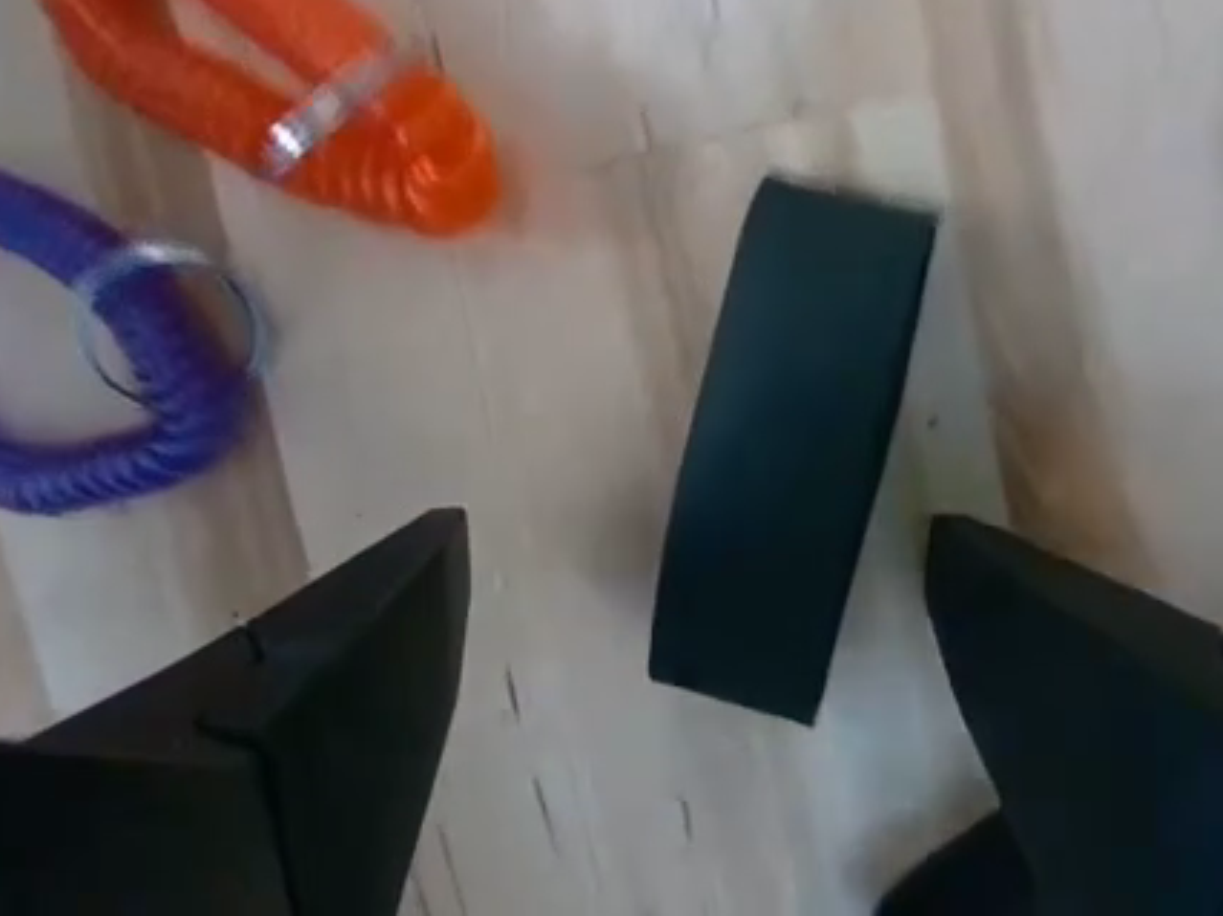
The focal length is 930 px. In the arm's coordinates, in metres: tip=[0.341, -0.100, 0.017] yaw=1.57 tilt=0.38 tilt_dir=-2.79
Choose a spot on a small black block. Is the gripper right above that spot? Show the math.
Small black block: pixel (793, 446)
Going straight down, the gripper lands at: (697, 568)
Error right in the picture ~ 0.011 m
Error up in the picture ~ 0.015 m
Picture right, in the arm's axes = (cos(yaw), sin(yaw)) = (cos(1.57), sin(1.57)) = (0.001, 1.000)
Picture up, in the arm's axes = (-sin(yaw), cos(yaw)) = (-1.000, 0.001)
Move = error right * picture right + error up * picture up = 0.011 * (0.001, 1.000) + 0.015 * (-1.000, 0.001) = (-0.015, 0.011) m
Target = tip + move = (0.341, -0.100) + (-0.015, 0.011) = (0.326, -0.089) m
Length of the move = sqrt((-0.015)**2 + 0.011**2) = 0.019 m
Lined up (within 0.02 m)? 0.019 < 0.02, so yes
